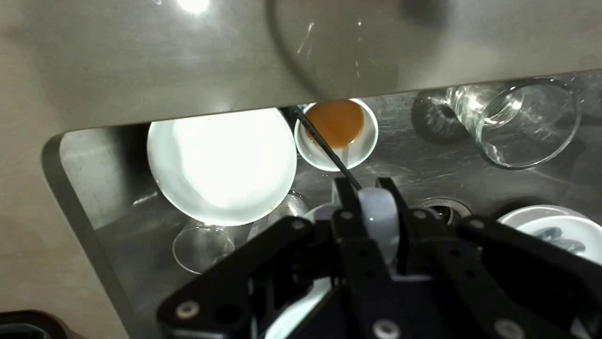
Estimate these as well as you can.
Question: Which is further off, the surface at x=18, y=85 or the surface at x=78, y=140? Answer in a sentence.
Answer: That would be the surface at x=78, y=140.

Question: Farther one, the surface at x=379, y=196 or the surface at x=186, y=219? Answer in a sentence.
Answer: The surface at x=186, y=219 is more distant.

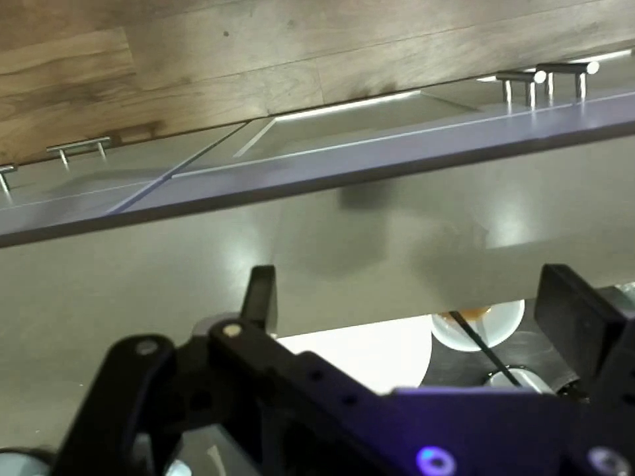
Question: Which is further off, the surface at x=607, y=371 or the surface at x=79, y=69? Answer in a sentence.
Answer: That would be the surface at x=79, y=69.

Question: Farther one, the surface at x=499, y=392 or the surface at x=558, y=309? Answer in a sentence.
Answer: The surface at x=558, y=309 is more distant.

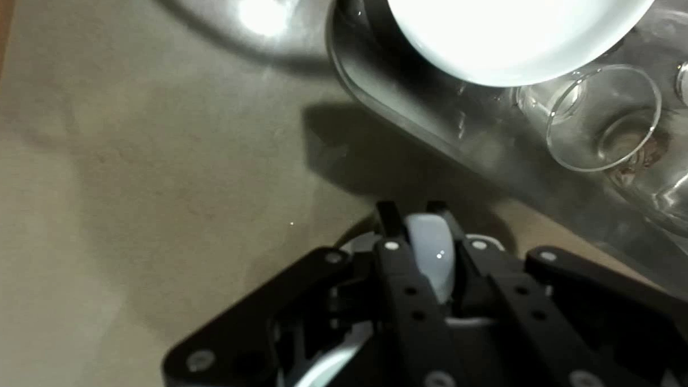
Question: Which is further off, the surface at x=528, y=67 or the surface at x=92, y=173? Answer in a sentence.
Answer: That would be the surface at x=528, y=67.

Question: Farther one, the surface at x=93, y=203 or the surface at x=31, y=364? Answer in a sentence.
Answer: The surface at x=31, y=364 is more distant.

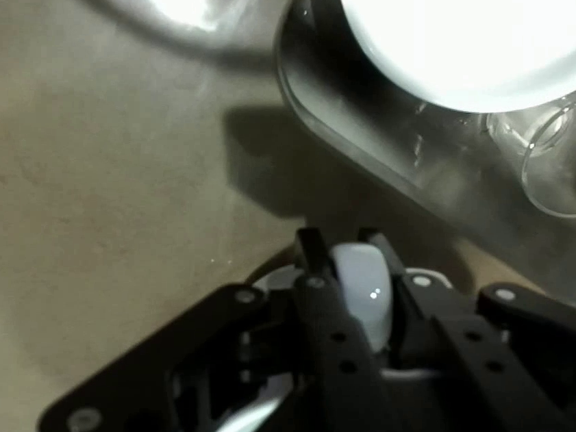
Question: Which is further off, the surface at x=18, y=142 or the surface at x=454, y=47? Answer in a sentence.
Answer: That would be the surface at x=454, y=47.

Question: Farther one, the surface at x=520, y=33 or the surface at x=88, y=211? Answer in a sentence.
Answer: The surface at x=520, y=33 is more distant.

